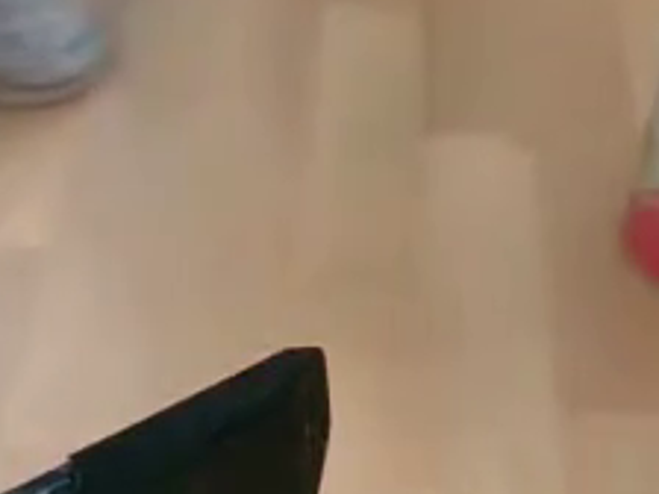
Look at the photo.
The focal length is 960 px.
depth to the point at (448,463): 32 cm
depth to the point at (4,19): 40 cm
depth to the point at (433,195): 39 cm
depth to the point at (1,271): 38 cm
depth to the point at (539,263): 36 cm
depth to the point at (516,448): 32 cm
